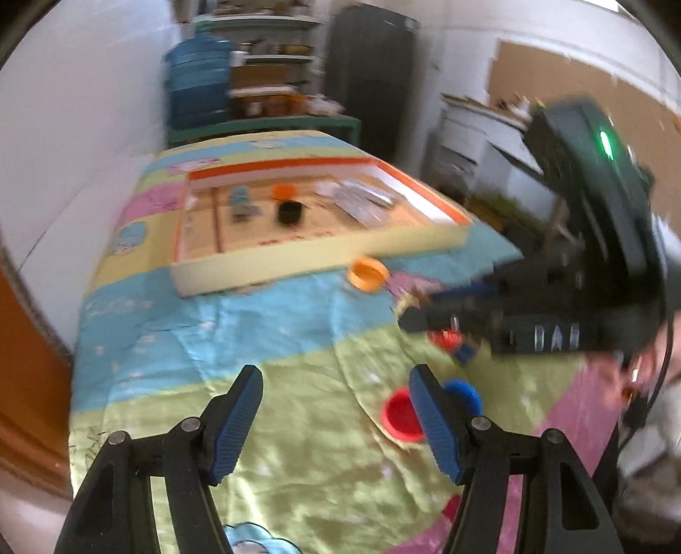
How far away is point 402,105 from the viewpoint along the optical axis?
199.4 centimetres

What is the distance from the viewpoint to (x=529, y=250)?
1.09 m

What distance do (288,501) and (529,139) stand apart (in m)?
0.23

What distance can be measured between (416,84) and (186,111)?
6.559ft

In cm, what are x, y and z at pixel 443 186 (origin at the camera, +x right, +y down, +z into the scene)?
(65.4, -58.2, 159.2)

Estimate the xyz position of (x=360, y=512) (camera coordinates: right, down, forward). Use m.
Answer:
(0.010, 0.112, 0.094)

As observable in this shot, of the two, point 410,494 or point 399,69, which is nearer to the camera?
point 410,494

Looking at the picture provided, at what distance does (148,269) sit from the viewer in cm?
20.7

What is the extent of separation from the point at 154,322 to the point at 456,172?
1724 millimetres

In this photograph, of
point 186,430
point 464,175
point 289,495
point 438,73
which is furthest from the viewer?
point 438,73

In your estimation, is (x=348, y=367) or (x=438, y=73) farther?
(x=438, y=73)

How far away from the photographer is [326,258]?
223 mm

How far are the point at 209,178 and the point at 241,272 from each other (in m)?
0.23

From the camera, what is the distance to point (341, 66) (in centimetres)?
165.7

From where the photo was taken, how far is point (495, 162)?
1.23 m

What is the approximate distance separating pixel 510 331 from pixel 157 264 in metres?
0.27

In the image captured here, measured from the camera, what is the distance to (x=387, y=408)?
134 millimetres

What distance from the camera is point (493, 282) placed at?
0.506 ft

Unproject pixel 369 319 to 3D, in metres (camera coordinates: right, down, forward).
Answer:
(0.021, 0.031, 0.194)

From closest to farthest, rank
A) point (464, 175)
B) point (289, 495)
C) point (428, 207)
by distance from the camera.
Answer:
point (289, 495) → point (428, 207) → point (464, 175)

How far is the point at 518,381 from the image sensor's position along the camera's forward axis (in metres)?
0.16

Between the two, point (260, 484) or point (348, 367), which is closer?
point (260, 484)

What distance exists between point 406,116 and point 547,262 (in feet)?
8.23
